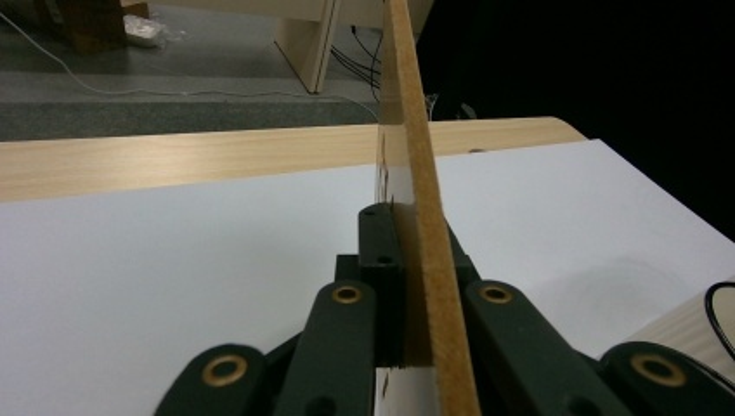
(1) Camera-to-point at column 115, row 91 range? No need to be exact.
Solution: 136 centimetres
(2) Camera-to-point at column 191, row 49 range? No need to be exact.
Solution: 173 centimetres
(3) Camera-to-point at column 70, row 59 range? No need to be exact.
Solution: 141 centimetres
